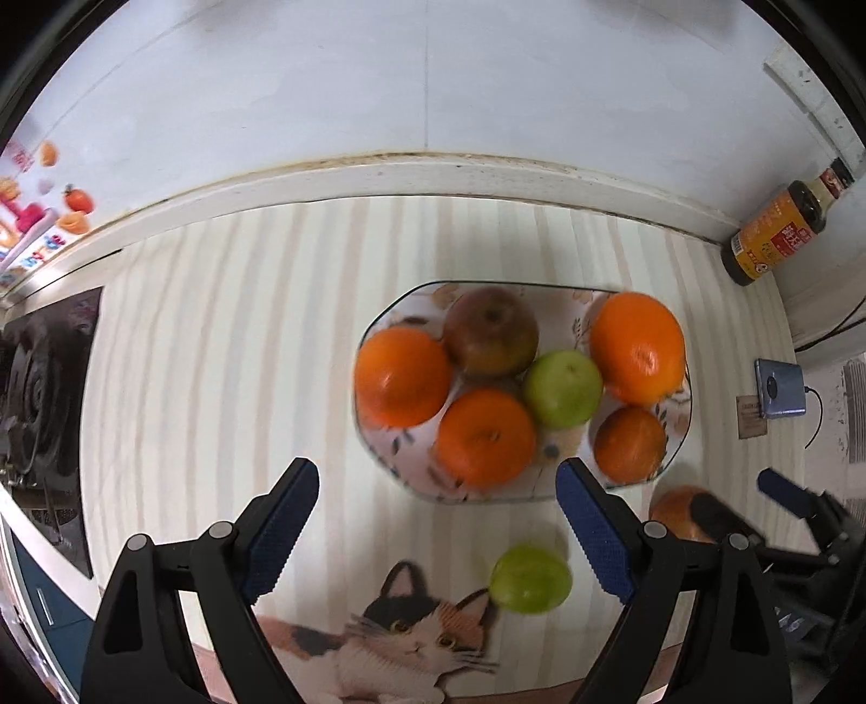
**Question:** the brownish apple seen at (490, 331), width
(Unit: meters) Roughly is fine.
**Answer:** My estimate is 0.06 m.

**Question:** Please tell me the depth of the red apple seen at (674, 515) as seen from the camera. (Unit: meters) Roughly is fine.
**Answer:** Close to 0.19 m.

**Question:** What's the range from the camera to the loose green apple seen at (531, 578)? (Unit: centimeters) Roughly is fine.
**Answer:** 18 cm, roughly.

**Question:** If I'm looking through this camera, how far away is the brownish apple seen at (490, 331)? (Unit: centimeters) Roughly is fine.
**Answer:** 20 cm.

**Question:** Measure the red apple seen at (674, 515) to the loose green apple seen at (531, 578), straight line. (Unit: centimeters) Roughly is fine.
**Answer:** About 13 cm.

